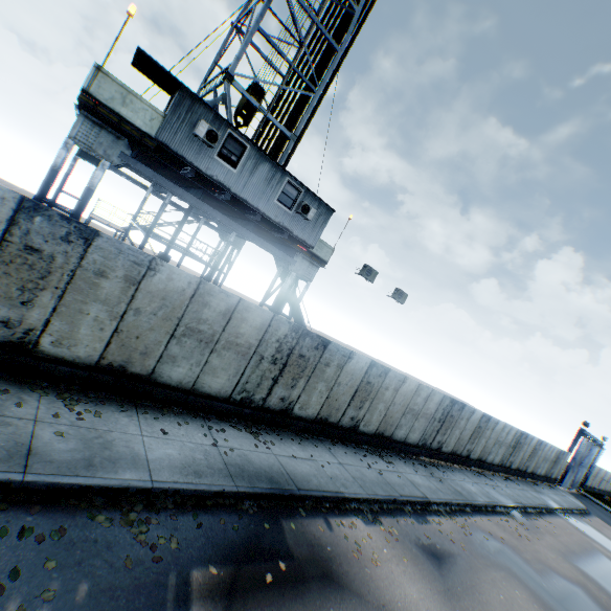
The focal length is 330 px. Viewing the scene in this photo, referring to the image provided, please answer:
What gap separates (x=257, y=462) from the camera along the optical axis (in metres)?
8.60

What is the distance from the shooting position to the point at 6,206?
20.0 ft

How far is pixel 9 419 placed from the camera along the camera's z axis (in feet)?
19.0

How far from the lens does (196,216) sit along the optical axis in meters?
21.4

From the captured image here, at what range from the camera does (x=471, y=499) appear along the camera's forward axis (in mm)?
14878

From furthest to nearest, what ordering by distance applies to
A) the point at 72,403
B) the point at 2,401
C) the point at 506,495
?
the point at 506,495
the point at 72,403
the point at 2,401

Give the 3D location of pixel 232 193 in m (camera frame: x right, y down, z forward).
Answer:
(-2.54, -3.93, 11.66)

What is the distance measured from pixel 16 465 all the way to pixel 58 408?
176 cm

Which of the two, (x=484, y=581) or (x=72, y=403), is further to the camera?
(x=484, y=581)

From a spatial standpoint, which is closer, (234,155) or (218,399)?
(218,399)

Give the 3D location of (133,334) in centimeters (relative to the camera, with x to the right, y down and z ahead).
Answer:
(-409, 68, 795)

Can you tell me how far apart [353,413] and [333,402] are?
4.47 ft

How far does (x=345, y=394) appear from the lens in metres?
12.6

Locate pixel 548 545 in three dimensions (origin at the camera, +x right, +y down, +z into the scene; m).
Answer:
(10.92, 10.78, 15.10)

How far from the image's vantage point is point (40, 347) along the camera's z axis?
7.05m

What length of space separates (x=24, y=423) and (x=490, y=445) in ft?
78.1

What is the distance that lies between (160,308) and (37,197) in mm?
6012

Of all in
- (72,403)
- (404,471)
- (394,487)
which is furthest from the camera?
(404,471)

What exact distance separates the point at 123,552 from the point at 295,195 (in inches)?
456

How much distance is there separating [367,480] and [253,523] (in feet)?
17.9

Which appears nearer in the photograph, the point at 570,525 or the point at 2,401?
the point at 2,401

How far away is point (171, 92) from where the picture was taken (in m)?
10.9

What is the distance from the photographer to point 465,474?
18500 millimetres
